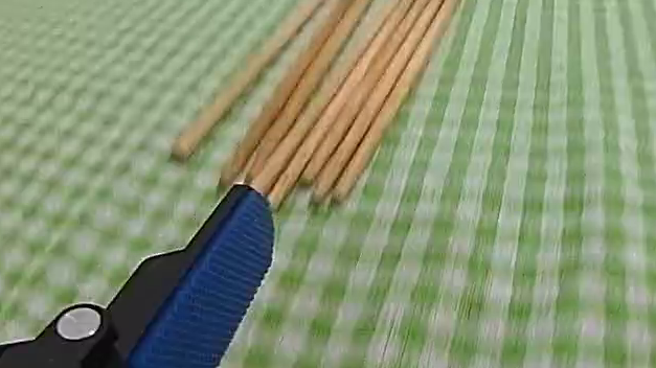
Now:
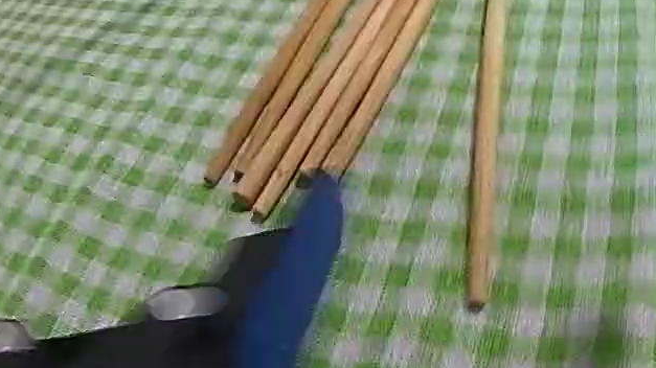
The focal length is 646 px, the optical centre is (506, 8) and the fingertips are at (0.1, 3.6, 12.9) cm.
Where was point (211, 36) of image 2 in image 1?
[202, 88]
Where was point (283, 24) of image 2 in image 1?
[272, 75]
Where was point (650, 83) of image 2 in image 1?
[593, 119]
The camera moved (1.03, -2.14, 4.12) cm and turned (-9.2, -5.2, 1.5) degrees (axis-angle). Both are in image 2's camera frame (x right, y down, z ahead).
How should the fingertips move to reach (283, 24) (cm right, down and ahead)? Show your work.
In image 1: (272, 75)
Lens distortion: small
Without the rotation = (272, 75) rotated by (9.2, 5.2, -1.5) degrees = (338, -24)
Disparity in x = 338 - 283 = 55 px
Pixels from centre = 338 - 506 = -168 px
Depth = (focal length * move right - pixels from centre * move ahead) / disparity = (646 * 1.03 - (-168) * 4.12) / 55 = (665.38 - (-692.16)) / 55 = 1357.54 / 55 = 24.7 cm
Right of the camera ~ -8.9 cm
Down from the camera ~ 0.6 cm
Offset = (right, down, depth) - fingertips = (-8.9, 0.6, 24.7) - (0.1, 3.6, 12.9) = (-9.0, -3.0, 11.8) cm
Between the fingers? no
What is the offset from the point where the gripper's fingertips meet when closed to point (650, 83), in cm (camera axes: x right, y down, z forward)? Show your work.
In image 1: (593, 119)
Lens distortion: small
Without the rotation = (593, 119) rotated by (9.2, 5.2, -1.5) degrees = (654, 12)
Disparity in y = 12 - 83 = -71 px
Pixels from centre = 12 - 8 = 4 px
Depth = (focal length * move down - pixels from centre * move ahead) / disparity = (646 * (-2.14) - 4 * 4.12) / (-71) = (-1382.44 - 16.48) / (-71) = -1398.92 / (-71) = 19.7 cm
Right of the camera = (x - centre x) * depth / focal length = (650 - 506) * 19.7 / 646 = 4.4 cm
Down from the camera = (y - centre y) * depth / focal length = (83 - 8) * 19.7 / 646 = 2.3 cm
Offset = (right, down, depth) - fingertips = (4.4, 2.3, 19.7) - (0.1, 3.6, 12.9) = (4.3, -1.3, 6.8) cm
Between the fingers? no
